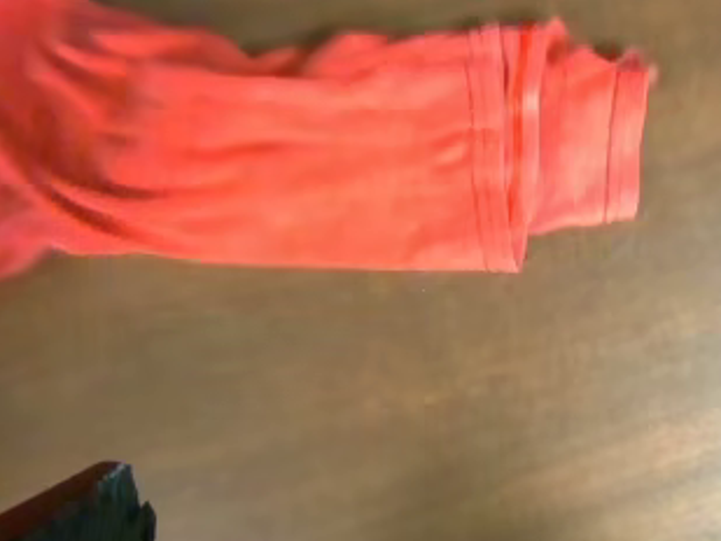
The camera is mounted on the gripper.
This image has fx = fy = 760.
* **the surface at [465, 427] distance to camera:** 0.37 meters
* **dist the surface at [159, 325] to the surface at [712, 416]:** 0.28 meters
* **the surface at [411, 315] → the surface at [465, 427] length:** 0.06 meters
* **the surface at [493, 416] z distance from camera:** 0.37 meters
* **the surface at [411, 315] depth estimate:** 0.38 meters
* **sensor-to-surface at [558, 306] distance:** 0.36 meters
* **direct distance the surface at [558, 306]–the surface at [61, 33]:** 0.28 meters
